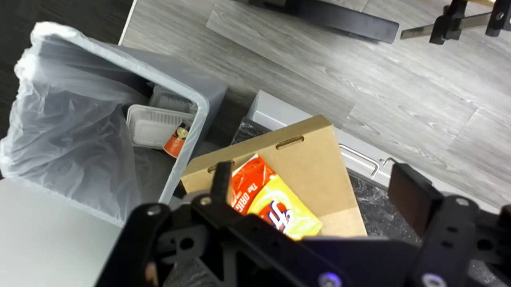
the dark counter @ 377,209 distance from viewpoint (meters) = 0.49
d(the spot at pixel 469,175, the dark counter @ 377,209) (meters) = 1.24
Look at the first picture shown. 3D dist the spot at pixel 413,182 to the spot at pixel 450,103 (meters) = 1.44
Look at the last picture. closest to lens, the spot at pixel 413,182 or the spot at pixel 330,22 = spot at pixel 413,182
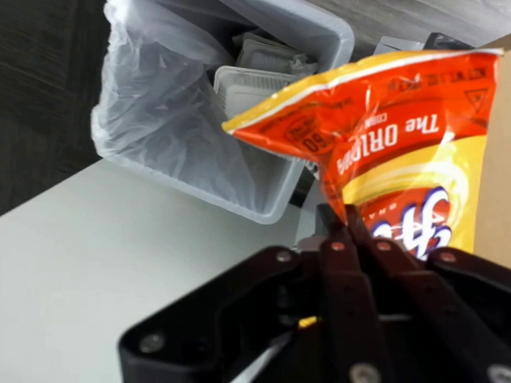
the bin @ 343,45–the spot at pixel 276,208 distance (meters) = 0.29
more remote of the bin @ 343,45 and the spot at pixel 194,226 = spot at pixel 194,226
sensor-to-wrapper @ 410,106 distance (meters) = 0.16
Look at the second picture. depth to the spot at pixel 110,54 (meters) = 0.66
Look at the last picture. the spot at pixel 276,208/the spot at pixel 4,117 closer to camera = spot at pixel 276,208
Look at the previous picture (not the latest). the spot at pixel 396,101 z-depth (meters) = 1.33
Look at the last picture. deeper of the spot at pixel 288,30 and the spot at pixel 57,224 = spot at pixel 57,224
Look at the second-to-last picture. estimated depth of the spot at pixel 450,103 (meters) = 1.32
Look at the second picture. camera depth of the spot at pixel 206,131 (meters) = 0.82
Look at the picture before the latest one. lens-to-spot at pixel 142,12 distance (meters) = 1.25
